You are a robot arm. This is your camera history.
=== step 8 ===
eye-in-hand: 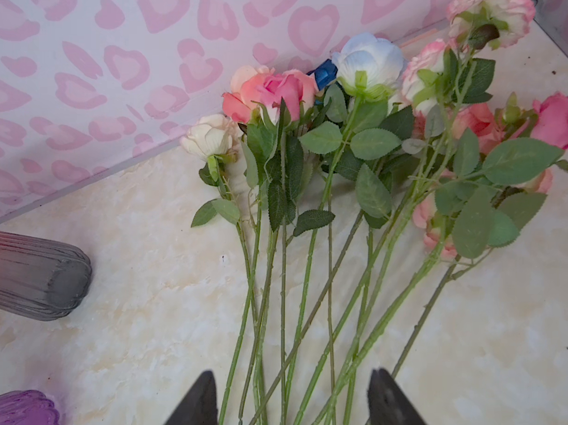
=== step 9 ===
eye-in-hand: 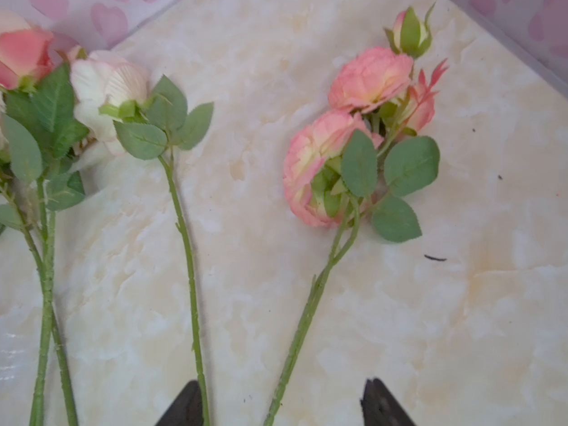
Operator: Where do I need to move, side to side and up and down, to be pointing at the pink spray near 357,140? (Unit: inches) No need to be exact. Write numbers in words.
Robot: Right: two inches; up: two inches.
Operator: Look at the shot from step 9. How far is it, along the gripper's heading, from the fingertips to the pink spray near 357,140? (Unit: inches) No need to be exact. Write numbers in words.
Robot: Five inches.
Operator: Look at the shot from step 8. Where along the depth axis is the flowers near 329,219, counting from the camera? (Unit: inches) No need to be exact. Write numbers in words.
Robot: Twelve inches.
